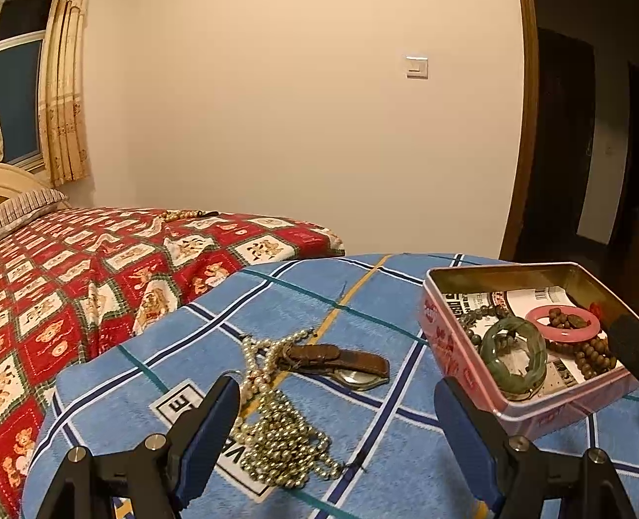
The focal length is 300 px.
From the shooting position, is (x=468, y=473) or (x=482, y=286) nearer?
(x=468, y=473)

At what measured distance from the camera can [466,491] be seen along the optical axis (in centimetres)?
11.4

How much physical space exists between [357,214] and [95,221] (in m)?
1.08

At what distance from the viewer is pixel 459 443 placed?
0.254ft

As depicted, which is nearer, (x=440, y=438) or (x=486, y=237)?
(x=440, y=438)

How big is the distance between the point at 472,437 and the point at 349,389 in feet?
0.43

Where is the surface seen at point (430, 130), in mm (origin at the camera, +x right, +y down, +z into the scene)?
(442, -544, 1112)

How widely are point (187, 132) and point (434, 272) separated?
1794 millimetres

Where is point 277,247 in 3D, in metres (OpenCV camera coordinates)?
(-0.062, -0.018, 0.443)

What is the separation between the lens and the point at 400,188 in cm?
126.7

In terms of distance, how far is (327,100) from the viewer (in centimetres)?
123.3

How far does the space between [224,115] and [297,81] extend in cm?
45.7

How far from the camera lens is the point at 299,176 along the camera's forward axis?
56.69 inches

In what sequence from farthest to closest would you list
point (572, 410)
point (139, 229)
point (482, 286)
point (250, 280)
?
1. point (139, 229)
2. point (250, 280)
3. point (482, 286)
4. point (572, 410)

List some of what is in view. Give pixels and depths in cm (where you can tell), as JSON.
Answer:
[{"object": "brown strap", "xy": [338, 362], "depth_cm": 20.1}, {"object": "pearl bead necklace", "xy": [279, 433]}, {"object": "pink bangle", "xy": [569, 323]}, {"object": "green bangle", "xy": [513, 354]}, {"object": "blue plaid cloth", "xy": [382, 517], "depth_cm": 10.7}, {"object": "pink tin box", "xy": [544, 409], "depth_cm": 11.8}]

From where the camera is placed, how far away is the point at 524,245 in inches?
83.09

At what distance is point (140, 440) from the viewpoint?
136 millimetres

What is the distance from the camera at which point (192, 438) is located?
6.9 cm
